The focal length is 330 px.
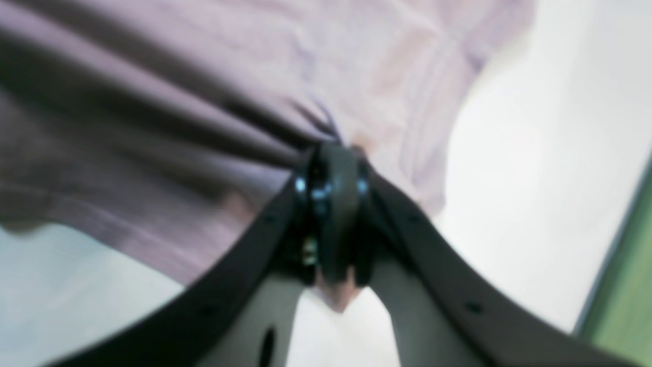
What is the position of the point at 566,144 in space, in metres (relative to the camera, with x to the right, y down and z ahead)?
(0.164, -0.026, 0.217)

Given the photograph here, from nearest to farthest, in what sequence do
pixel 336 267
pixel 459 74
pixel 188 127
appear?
1. pixel 336 267
2. pixel 188 127
3. pixel 459 74

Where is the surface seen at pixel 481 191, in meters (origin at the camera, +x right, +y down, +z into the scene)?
(0.098, 0.005, 0.203)

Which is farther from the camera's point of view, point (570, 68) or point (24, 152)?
point (570, 68)

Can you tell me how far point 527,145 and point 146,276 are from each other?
0.231 meters

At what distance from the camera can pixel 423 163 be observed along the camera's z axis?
0.622ft

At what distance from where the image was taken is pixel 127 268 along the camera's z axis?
0.157 m

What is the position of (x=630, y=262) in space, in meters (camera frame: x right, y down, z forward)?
(0.234, 0.060, 0.237)

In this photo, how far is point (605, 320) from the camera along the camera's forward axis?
23.2 centimetres

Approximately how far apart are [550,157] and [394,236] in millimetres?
192

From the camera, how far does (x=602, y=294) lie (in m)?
0.230

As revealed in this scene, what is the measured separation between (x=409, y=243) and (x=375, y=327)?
13.5 centimetres

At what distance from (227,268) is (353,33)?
0.147 m

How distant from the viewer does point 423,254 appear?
7.0 centimetres

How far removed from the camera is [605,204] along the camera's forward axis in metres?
0.228

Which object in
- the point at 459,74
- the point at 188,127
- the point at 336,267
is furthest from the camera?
the point at 459,74

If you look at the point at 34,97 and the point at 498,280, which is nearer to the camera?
the point at 34,97

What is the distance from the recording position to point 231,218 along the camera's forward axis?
0.499ft

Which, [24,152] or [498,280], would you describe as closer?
[24,152]

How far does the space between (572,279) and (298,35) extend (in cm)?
24.4

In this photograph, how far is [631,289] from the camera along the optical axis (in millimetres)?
238

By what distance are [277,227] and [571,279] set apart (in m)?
0.242

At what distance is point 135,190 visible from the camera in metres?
0.144
